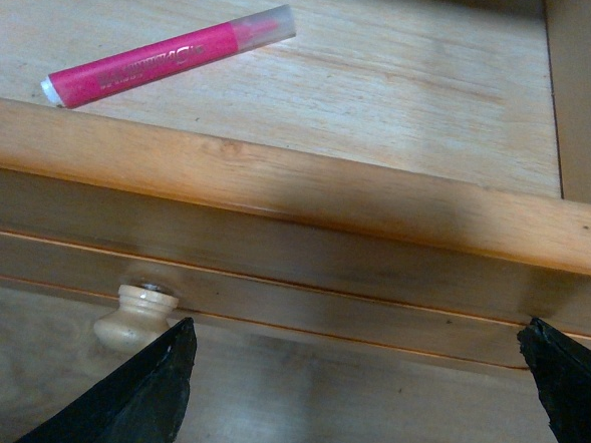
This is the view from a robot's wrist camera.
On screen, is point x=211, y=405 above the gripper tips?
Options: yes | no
no
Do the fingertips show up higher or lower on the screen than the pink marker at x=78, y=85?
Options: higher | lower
lower
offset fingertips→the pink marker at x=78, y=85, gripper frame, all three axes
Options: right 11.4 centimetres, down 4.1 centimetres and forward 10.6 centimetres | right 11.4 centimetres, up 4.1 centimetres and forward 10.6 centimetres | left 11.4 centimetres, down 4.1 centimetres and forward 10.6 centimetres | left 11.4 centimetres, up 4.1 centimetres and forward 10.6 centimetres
left 11.4 centimetres, up 4.1 centimetres and forward 10.6 centimetres
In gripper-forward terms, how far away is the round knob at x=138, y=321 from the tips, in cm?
0.8 centimetres.
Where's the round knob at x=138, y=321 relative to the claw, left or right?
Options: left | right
left
